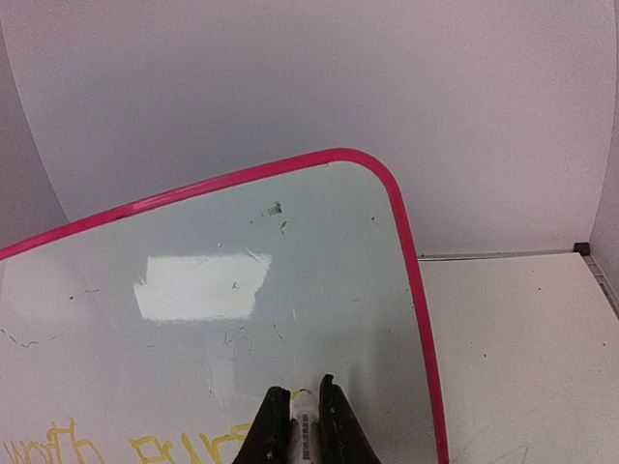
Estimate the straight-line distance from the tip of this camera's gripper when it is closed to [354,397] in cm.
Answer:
4.8

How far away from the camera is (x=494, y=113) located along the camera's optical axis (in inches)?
14.91

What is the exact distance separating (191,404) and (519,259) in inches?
19.29

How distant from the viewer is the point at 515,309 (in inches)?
14.28

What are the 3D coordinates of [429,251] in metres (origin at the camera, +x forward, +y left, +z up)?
(0.528, -0.211, -0.030)

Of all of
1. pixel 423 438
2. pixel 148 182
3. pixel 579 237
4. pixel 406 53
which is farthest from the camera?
pixel 148 182

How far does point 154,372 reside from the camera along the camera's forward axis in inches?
5.31

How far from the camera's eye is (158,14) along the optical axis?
16.40 inches

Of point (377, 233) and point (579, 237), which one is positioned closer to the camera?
point (377, 233)

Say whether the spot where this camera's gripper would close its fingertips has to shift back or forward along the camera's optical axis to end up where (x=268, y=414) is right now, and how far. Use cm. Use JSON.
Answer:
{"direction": "back", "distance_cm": 1.8}

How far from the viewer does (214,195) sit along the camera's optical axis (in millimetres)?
137

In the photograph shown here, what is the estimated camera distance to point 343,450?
0.06 meters

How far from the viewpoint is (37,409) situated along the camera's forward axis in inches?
5.32

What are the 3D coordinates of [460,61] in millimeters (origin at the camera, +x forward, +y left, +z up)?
(357, -203, 221)

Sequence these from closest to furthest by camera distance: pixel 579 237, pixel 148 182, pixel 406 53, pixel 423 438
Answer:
pixel 423 438
pixel 406 53
pixel 579 237
pixel 148 182

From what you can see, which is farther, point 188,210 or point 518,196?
point 518,196

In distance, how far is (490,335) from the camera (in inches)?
13.49

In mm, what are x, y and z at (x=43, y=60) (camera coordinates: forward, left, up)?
(512, 571, 381)

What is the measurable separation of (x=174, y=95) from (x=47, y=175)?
528 millimetres

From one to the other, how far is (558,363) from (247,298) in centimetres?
36.0

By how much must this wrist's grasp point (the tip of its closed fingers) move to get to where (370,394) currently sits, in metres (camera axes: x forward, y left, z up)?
(0.038, -0.028, -0.019)

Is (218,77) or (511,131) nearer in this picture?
(511,131)

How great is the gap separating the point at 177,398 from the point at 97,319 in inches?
2.14

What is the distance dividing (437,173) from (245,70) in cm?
31.8

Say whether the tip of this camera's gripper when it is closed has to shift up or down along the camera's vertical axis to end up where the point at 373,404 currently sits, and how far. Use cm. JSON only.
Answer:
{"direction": "down", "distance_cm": 2.4}

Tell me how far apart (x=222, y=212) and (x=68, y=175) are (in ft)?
2.58

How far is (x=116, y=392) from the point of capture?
13.5 centimetres
